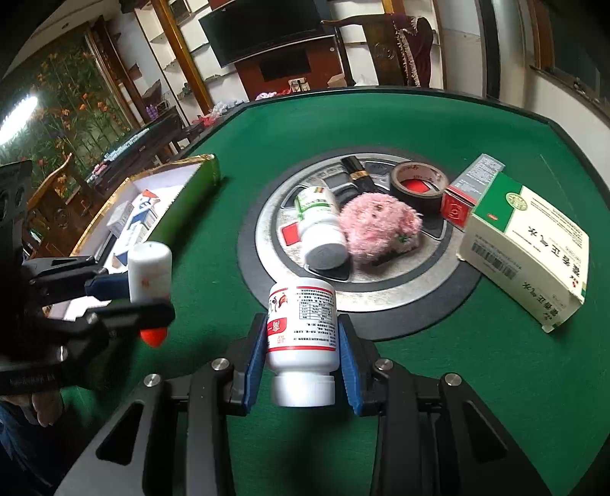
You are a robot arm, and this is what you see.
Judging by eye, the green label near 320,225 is 15.6 cm from the camera.
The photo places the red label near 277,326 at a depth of 10.1 cm.
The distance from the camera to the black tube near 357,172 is 20.3 cm.
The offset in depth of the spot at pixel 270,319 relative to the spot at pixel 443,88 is -114.2 cm.
